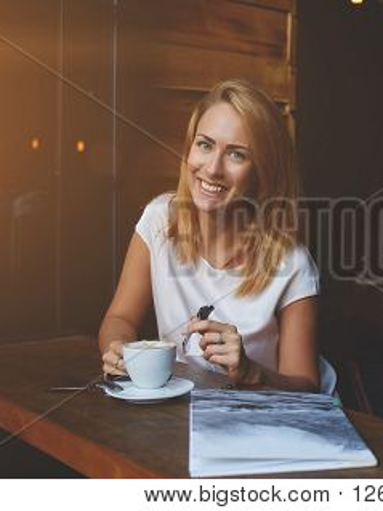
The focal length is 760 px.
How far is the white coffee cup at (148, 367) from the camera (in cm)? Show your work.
Opposite edges: (122, 356), (175, 356)
Physical size ≈ 7.6 cm
Apparent size = 175 - 122 = 53 px
Depth = focal length · physical size / apparent size = 760 · 7.6 / 53 = 109.0 cm
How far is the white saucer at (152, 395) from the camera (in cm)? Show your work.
Opposite edges: (104, 394), (194, 386)
Physical size ≈ 12.6 cm
Apparent size = √((194 - 104)² + (394 - 386)²) = 90 px
Depth = focal length · physical size / apparent size = 760 · 12.6 / 90 = 106.4 cm
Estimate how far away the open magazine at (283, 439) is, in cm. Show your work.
Opposite edges: (188, 452), (374, 453)
Physical size ≈ 21.5 cm
Apparent size = √((374 - 188)² + (453 - 452)²) = 186 px
Depth = focal length · physical size / apparent size = 760 · 21.5 / 186 = 87.8 cm
